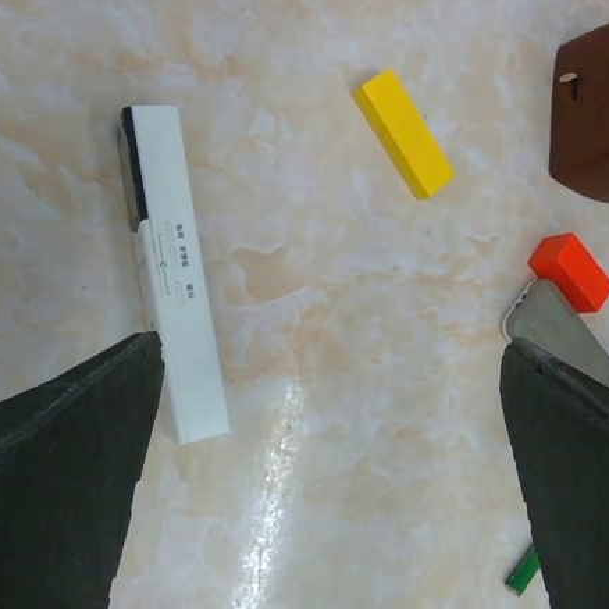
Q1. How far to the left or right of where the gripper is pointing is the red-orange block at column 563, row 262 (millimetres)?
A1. 151 to the right

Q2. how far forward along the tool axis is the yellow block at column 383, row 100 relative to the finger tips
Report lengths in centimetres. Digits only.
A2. 21.8

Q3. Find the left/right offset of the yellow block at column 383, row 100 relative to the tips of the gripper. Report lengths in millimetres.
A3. 33 to the right

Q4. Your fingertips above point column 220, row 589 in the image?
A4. yes

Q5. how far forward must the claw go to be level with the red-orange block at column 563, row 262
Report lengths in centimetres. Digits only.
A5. 17.1

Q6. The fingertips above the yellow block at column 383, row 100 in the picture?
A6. no

